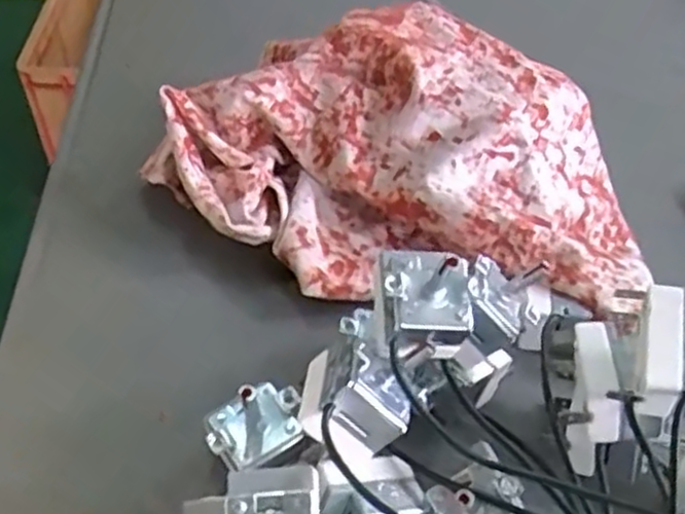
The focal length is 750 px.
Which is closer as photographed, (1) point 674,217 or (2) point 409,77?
(2) point 409,77

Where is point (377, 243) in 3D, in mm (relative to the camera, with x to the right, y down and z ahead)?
(17, -7, 366)

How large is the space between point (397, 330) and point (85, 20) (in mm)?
1538

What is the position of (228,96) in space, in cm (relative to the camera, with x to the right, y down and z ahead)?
(-5.5, -7.8, 36.7)

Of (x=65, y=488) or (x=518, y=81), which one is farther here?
(x=518, y=81)

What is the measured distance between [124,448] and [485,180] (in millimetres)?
197

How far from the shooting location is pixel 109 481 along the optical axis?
29.2 cm

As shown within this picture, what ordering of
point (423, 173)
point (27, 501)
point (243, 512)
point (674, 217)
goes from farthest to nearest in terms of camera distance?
point (674, 217)
point (423, 173)
point (27, 501)
point (243, 512)

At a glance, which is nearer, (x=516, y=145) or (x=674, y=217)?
(x=516, y=145)

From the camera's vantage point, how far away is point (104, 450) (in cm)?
30.3

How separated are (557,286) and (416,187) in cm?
7.7

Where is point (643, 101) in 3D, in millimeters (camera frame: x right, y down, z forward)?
(389, -202, 965)

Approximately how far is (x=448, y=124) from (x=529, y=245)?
67 mm

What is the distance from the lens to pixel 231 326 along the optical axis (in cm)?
34.7

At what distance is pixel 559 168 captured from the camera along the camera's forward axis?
0.359 meters

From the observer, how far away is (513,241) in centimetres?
33.7

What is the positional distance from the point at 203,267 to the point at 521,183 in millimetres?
159

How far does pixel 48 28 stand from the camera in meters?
1.431

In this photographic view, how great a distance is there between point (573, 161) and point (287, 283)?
0.499 feet

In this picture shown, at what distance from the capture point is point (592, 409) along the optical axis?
262 mm

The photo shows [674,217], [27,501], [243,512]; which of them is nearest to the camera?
[243,512]

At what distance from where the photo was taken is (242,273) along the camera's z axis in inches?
14.44

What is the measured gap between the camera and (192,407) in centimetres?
31.7
